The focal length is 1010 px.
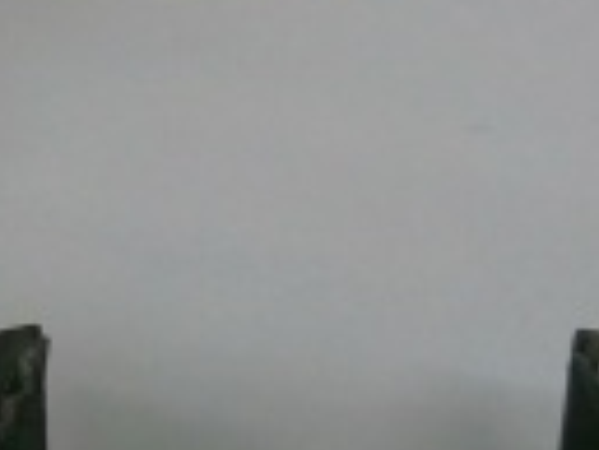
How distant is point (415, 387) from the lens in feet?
0.422

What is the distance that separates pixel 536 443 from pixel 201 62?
77mm

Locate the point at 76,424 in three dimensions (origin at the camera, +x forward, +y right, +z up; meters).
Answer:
(0.122, -0.028, -0.025)

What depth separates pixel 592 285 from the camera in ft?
0.459

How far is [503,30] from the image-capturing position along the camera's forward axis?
0.168 m

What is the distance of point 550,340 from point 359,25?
6.2 centimetres

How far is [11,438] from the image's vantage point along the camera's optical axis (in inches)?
3.12

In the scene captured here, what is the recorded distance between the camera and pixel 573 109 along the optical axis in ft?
0.521

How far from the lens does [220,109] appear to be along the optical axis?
6.09 inches

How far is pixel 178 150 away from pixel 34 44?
0.105 ft

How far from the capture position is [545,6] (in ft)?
0.564

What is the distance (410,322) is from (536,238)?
2.3 cm

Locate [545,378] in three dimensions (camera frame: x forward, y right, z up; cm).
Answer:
(13.1, 3.1, -2.0)

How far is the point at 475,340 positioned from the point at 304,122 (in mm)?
43

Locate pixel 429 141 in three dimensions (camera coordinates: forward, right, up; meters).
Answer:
(0.153, 0.019, 0.012)

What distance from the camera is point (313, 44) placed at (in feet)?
0.538

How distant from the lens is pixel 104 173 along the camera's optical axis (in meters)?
0.146
